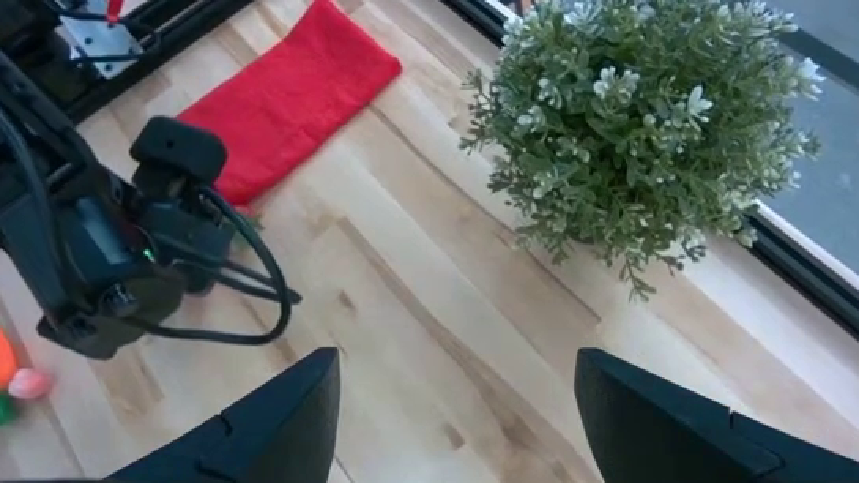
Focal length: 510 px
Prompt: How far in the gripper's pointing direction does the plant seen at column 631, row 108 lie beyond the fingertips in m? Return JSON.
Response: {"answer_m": 0.180}

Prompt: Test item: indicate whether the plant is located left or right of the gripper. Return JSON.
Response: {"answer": "right"}

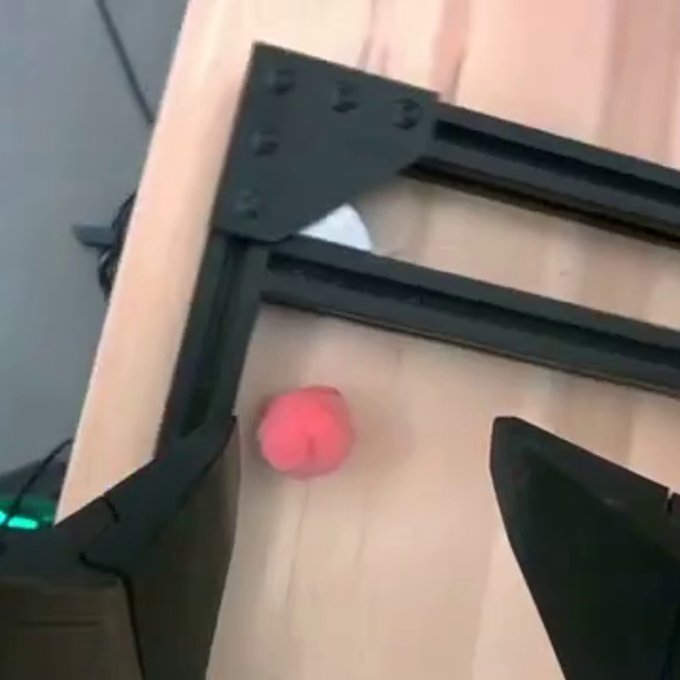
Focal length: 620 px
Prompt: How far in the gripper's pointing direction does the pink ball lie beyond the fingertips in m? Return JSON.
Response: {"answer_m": 0.068}

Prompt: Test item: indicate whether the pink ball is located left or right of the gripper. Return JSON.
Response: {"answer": "left"}

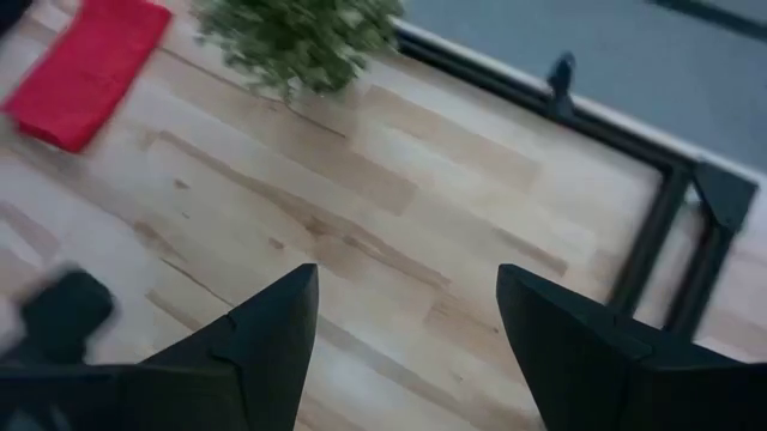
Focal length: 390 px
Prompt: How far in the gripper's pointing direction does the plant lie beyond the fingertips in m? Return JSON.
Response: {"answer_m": 0.260}

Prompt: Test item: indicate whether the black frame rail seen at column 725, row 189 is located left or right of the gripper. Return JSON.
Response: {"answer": "right"}

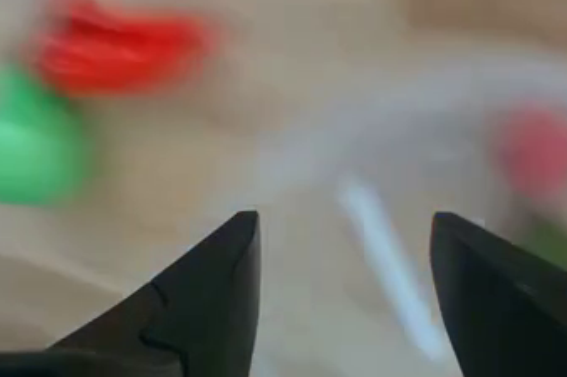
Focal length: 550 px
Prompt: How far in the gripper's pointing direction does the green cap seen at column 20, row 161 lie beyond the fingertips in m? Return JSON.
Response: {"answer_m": 0.116}

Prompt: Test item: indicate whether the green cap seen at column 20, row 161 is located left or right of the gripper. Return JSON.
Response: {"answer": "left"}

